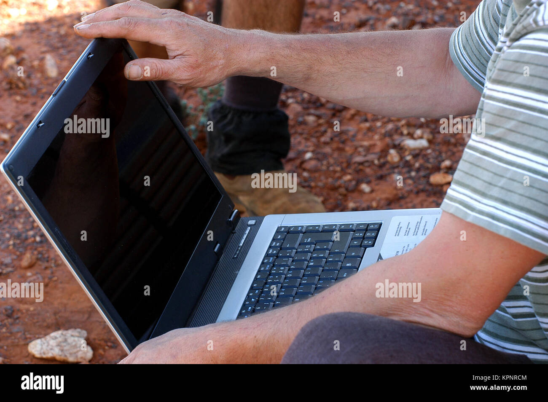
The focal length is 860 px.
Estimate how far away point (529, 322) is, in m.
0.812
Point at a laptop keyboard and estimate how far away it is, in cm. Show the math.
Pixel: (307, 263)
Edges: (237, 315), (379, 222)
Size in pixels = √((379 − 237)² + (315 − 222)²) = 170 px
Actual size ≈ 18.6 cm
Depth = focal length × actual size ÷ size in pixels = 860 × 18.6 ÷ 170 = 94.1 cm
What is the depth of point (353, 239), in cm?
96.2
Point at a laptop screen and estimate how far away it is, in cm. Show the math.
Pixel: (125, 193)
Edges: (101, 73), (151, 329)
Size in pixels = √((151 − 101)² + (329 − 73)²) = 261 px
Actual size ≈ 26.9 cm
Depth = focal length × actual size ÷ size in pixels = 860 × 26.9 ÷ 261 = 88.6 cm
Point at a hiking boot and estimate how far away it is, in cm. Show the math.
Pixel: (267, 196)
Edges: (222, 186), (324, 208)
Size in pixels = √((324 − 222)² + (208 − 186)²) = 104 px
Actual size ≈ 17.2 cm
Depth = focal length × actual size ÷ size in pixels = 860 × 17.2 ÷ 104 = 142.2 cm
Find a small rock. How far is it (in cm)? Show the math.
Pixel: (62, 347)
Edges: (28, 347), (89, 347)
Size in pixels = 89 − 28 = 61 px
Actual size ≈ 8.3 cm
Depth = focal length × actual size ÷ size in pixels = 860 × 8.3 ÷ 61 = 117.0 cm
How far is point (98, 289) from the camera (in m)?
0.837
